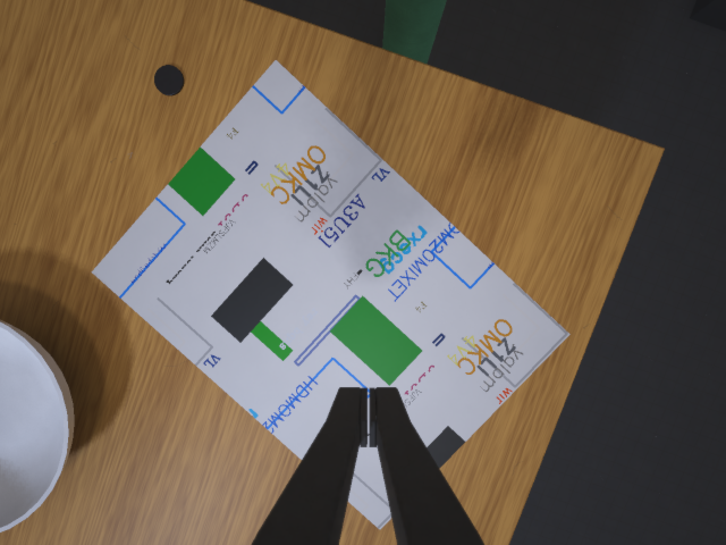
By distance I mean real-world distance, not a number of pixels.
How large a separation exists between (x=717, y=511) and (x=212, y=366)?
1336 millimetres

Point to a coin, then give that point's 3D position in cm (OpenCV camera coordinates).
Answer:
[169,80], at (-14.1, -14.0, 24.6)

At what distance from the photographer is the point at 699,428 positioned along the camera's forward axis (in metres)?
0.876

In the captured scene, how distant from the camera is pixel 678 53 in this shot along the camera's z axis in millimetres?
827

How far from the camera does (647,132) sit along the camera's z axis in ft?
2.749

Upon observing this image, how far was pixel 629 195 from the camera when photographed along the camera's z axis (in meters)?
0.248

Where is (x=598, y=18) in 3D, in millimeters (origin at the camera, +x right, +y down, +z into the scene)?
(573, -617, 825)

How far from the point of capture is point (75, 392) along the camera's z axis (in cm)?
26.2

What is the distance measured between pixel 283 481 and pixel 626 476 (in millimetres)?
1042

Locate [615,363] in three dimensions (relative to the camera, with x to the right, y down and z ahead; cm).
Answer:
(64.7, 23.4, 87.0)

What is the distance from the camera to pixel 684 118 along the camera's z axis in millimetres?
835

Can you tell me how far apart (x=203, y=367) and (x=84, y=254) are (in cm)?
12.3

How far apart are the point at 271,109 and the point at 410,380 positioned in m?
0.226

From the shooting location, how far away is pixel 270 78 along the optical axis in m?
0.247

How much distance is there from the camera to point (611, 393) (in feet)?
2.868
